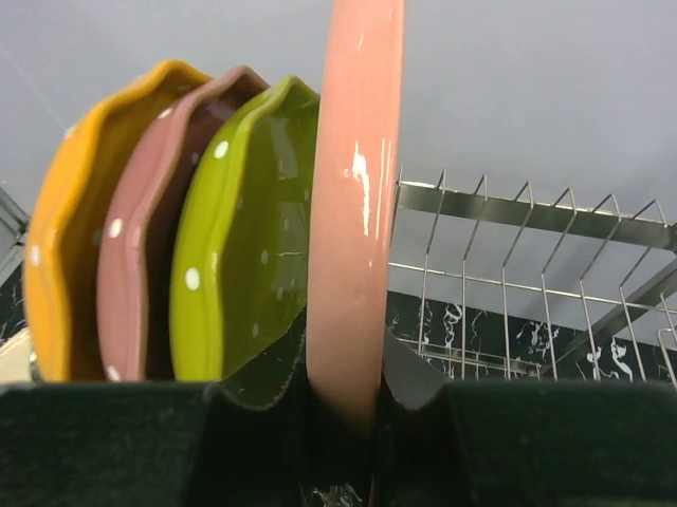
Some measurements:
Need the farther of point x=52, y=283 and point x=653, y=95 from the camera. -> point x=653, y=95
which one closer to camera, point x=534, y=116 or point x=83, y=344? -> point x=83, y=344
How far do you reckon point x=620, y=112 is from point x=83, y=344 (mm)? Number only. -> 427
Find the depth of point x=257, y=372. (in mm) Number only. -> 85
